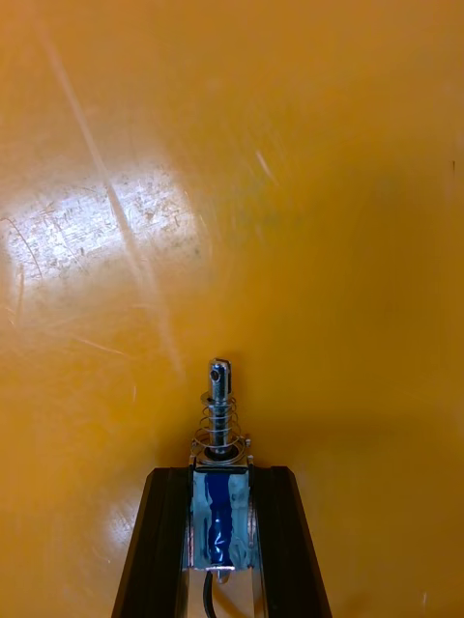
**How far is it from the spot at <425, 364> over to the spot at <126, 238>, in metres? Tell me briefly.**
About 0.082 metres apart.

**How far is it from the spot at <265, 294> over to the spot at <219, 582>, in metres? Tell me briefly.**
About 0.090 metres apart.

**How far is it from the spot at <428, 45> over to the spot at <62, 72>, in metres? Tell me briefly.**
About 0.082 metres apart.

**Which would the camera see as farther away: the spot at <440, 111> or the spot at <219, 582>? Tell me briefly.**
It's the spot at <219, 582>.

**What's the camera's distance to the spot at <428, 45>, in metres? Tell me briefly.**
Depth: 0.082 metres.

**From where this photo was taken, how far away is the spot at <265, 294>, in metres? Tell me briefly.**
Close to 0.094 metres.

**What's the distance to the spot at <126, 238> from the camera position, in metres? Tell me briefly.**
Around 0.093 metres.

